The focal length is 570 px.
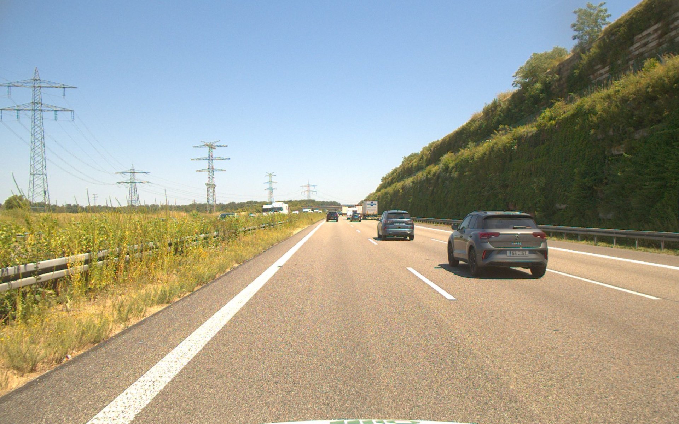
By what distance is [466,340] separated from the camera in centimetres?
699

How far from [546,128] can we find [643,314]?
133 ft

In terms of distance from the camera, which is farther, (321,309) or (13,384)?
(321,309)

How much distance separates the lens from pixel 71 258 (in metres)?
9.34

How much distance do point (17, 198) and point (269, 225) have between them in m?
28.4

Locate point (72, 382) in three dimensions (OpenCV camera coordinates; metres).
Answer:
(-2.43, 1.49, 5.10)

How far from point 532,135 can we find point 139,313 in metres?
46.4

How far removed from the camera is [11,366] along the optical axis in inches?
214

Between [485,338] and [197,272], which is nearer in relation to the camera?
[485,338]

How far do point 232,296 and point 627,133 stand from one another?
30.0 metres

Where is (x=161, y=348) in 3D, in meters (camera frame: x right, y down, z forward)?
(-2.07, 1.51, 6.43)

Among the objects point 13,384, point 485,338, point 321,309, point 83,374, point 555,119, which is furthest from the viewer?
point 555,119

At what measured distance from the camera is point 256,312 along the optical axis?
8.75 m

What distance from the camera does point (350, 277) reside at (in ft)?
44.6

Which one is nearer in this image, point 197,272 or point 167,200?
point 197,272

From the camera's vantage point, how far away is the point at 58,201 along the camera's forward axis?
9.54m

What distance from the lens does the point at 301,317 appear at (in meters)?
8.36

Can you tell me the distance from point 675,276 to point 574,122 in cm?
2977

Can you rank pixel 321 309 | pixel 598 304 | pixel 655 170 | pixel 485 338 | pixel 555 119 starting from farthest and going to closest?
1. pixel 555 119
2. pixel 655 170
3. pixel 598 304
4. pixel 321 309
5. pixel 485 338

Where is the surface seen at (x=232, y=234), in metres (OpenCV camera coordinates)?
(-4.31, 0.95, 21.88)

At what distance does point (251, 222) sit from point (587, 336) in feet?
75.4

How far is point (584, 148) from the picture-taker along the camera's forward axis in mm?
38678

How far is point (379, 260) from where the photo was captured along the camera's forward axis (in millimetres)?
18514
